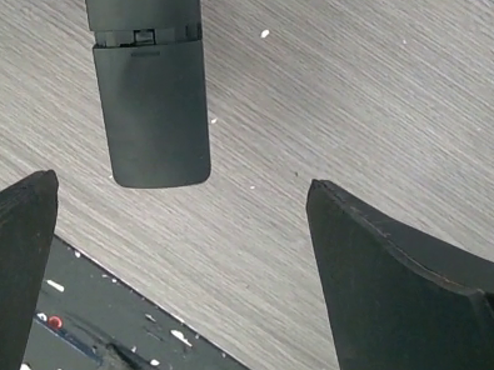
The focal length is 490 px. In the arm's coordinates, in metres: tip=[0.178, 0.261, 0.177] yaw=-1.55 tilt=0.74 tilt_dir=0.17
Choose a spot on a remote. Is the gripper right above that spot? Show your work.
Remote: pixel (150, 110)
Where the gripper would land: (193, 165)
Gap right in the picture ≈ -0.015 m
Gap up in the picture ≈ 0.021 m
Picture right, in the arm's axes = (cos(yaw), sin(yaw)) = (cos(-1.55), sin(-1.55)) = (0.021, -1.000)
Picture up, in the arm's axes = (-sin(yaw), cos(yaw)) = (1.000, 0.021)
Move = gap right × picture right + gap up × picture up = -0.015 × (0.021, -1.000) + 0.021 × (1.000, 0.021) = (0.021, 0.015) m
New position = tip + move = (0.178, 0.261) + (0.021, 0.015) = (0.199, 0.276) m
Length of the move = √(0.021² + 0.015²) = 0.026 m
Lined up (within 0.02 m)? 0.026 ≥ 0.02, so no
